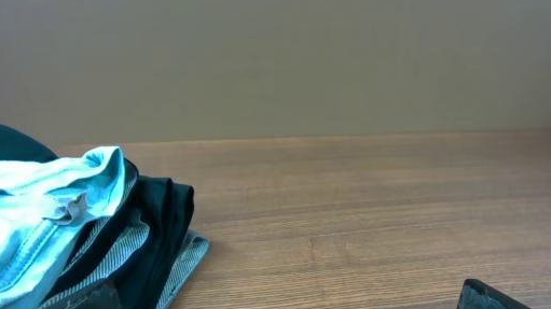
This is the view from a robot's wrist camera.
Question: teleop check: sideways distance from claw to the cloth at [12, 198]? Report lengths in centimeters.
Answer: 18 cm left

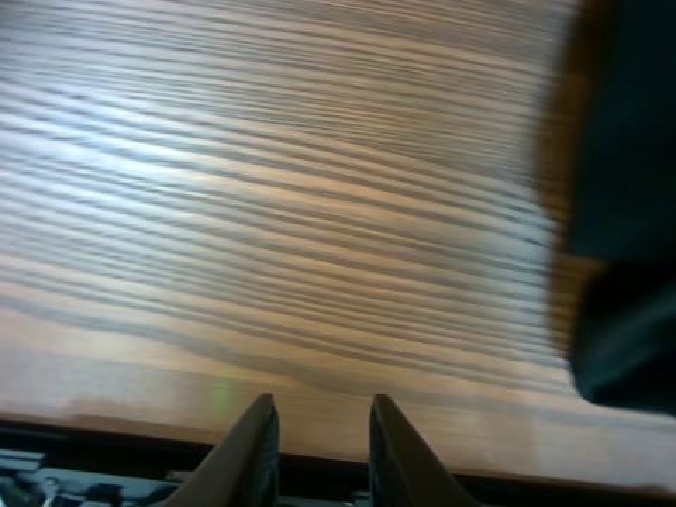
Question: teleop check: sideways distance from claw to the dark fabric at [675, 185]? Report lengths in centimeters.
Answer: 12 cm right

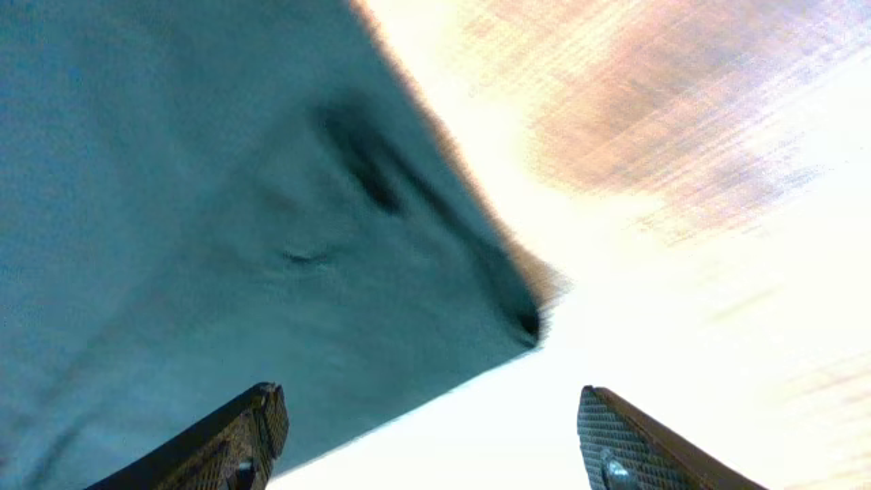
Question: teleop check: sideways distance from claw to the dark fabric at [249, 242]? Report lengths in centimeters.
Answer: 8 cm left

